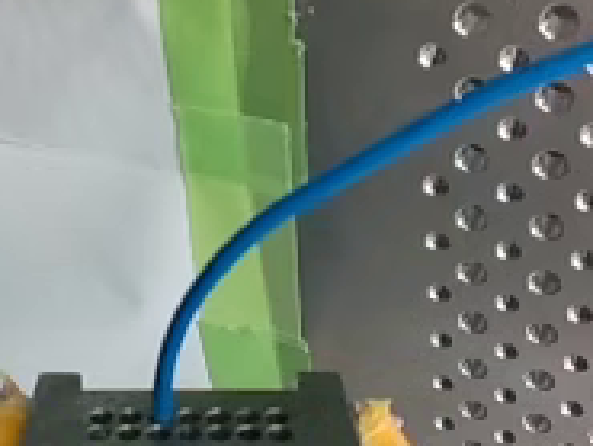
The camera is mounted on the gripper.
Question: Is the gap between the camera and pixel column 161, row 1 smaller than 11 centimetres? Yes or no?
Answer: No.

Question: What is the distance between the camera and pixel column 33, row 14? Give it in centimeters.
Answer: Approx. 30.6 centimetres.

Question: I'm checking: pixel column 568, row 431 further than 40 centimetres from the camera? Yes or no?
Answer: No.

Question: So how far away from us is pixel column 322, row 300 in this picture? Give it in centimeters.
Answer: Approx. 32.8 centimetres.

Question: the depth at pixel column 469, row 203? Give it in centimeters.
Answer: Approx. 28.3 centimetres.

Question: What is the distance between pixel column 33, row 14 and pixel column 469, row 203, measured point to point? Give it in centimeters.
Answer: Approx. 14.7 centimetres.

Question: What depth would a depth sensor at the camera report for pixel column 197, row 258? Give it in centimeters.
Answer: Approx. 33.8 centimetres.

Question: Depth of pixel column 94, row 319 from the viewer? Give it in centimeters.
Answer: Approx. 38.4 centimetres.

